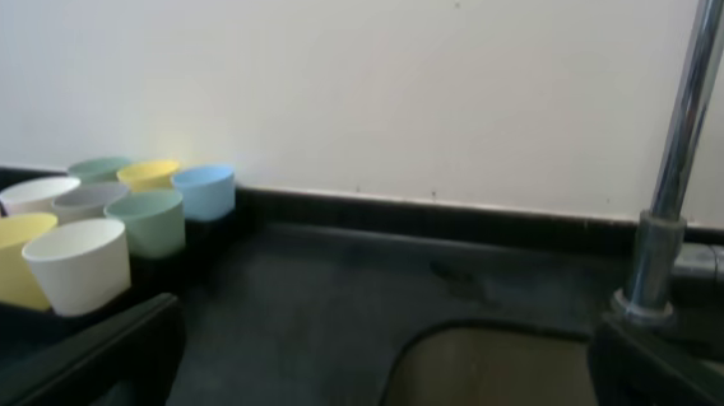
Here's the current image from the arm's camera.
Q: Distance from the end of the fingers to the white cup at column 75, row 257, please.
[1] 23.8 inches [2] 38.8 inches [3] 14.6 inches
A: [3] 14.6 inches
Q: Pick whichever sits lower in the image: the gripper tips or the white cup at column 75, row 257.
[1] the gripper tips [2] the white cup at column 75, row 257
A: [1] the gripper tips
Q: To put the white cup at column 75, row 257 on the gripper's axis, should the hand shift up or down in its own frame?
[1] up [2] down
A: [2] down
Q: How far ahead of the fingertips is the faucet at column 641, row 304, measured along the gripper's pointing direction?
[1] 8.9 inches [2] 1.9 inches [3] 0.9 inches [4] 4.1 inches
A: [1] 8.9 inches
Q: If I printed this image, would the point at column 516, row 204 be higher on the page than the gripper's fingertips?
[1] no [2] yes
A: [2] yes
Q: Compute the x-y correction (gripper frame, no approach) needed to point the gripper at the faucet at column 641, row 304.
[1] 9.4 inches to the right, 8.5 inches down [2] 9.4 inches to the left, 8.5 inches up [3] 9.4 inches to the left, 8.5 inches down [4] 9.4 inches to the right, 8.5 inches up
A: [1] 9.4 inches to the right, 8.5 inches down
